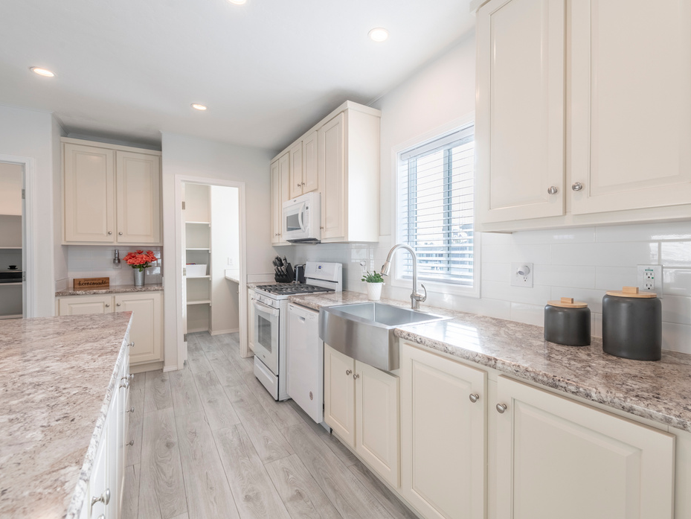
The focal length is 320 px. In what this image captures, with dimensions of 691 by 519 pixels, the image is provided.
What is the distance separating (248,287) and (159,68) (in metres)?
2.14

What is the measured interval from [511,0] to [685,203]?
3.47ft

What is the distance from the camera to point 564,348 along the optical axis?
3.83 feet

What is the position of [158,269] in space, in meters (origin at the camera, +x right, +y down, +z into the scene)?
(-2.30, 0.13, 4.08)

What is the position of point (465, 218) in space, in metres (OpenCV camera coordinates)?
(0.75, -0.25, 1.98)

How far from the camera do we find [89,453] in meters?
0.58

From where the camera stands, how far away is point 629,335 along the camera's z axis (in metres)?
1.02

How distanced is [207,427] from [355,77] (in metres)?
2.78

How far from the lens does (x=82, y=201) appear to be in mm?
3460

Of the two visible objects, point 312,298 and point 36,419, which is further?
point 312,298

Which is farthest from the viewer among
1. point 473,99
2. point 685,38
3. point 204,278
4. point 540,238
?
point 204,278

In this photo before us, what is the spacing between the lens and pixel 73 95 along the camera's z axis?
2730 millimetres

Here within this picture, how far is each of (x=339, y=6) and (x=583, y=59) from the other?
1220 mm

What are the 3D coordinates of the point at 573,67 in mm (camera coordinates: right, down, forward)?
(810, -679, 1120)

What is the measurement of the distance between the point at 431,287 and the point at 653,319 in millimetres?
1237

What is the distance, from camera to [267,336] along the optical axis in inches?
116

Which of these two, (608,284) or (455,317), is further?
(455,317)

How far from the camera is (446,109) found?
80.0 inches

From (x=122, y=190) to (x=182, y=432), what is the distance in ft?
8.83

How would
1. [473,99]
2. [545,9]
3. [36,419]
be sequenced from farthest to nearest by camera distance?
[473,99]
[545,9]
[36,419]

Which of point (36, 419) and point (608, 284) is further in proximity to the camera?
point (608, 284)

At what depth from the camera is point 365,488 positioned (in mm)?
1738

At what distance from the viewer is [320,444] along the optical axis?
2.13m
